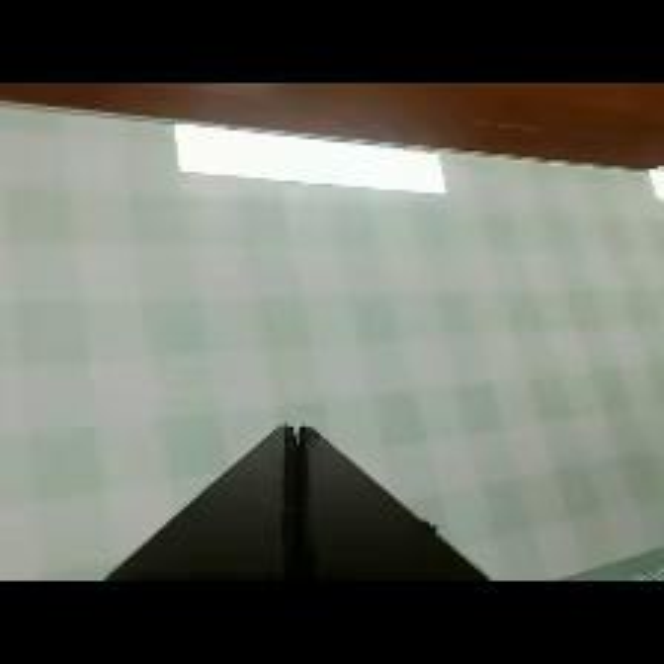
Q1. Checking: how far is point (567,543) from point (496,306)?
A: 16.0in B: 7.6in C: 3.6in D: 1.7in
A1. B

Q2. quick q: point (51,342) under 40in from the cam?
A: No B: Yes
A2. B

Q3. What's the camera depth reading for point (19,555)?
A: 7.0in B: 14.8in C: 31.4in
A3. B

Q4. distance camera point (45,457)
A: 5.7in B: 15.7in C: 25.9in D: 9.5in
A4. B

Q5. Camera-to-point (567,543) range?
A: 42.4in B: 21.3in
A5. B

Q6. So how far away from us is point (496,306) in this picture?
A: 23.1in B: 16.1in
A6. A

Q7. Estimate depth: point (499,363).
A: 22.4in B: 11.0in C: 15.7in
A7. A

